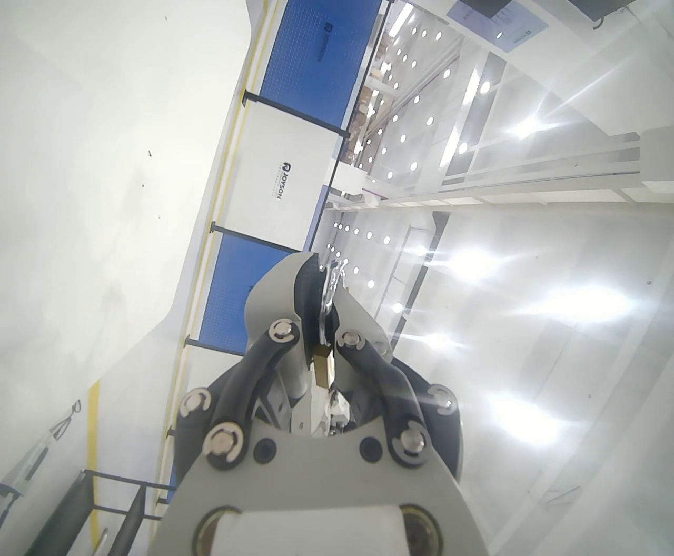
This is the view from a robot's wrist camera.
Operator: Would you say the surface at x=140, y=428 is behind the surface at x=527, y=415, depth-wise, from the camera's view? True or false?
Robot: False.
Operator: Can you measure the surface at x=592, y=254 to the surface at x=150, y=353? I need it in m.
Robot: 5.53 metres.
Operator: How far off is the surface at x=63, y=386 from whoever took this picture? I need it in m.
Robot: 0.26 metres.
